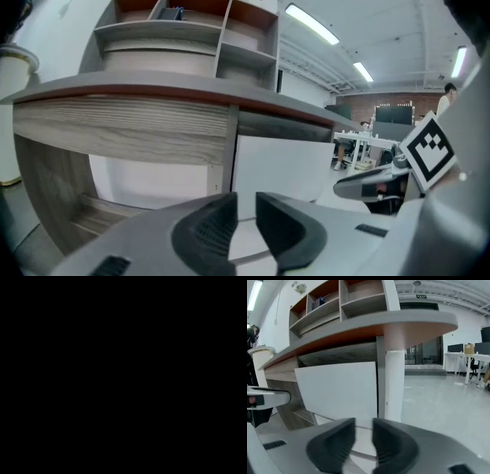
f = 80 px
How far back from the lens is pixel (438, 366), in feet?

It's roughly 6.1 feet from the lens.

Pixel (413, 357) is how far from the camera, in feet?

Roughly 7.2 feet from the viewpoint.

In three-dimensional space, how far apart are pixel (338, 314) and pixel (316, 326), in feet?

That's roughly 0.6 feet.

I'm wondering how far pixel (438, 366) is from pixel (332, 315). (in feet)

~8.5 feet

